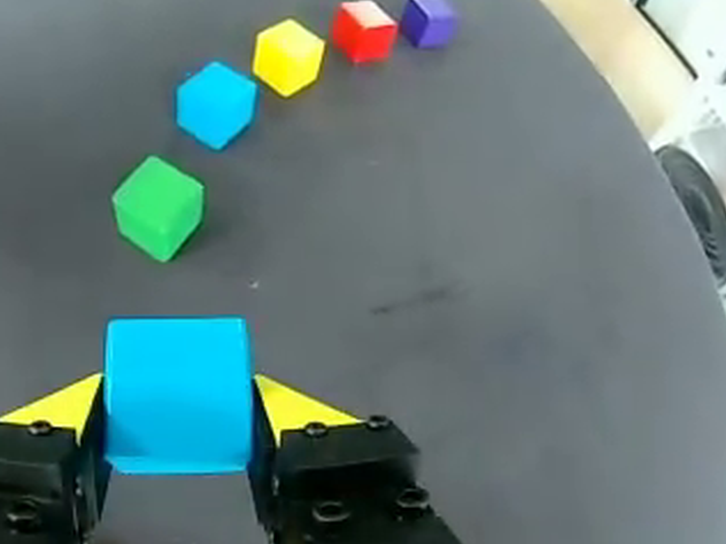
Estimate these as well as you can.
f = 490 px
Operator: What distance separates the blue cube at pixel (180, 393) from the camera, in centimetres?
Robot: Approximately 8.9 cm.
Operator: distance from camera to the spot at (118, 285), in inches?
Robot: I'd estimate 7.8 in.
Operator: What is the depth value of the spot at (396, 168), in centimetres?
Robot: Depth: 27.9 cm.
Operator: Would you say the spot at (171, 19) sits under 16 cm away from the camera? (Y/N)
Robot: N
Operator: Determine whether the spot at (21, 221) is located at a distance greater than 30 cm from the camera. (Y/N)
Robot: N
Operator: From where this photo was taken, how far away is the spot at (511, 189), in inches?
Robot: The spot at (511, 189) sits about 11.9 in away.
